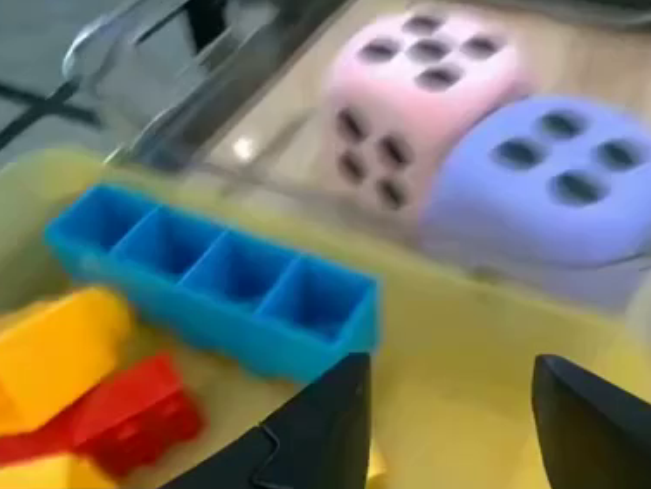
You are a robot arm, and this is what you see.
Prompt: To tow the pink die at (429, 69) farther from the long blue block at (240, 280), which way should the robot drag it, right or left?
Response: Right

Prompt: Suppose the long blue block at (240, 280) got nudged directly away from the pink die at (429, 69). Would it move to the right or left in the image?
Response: Left

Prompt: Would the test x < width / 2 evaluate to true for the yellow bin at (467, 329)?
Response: No

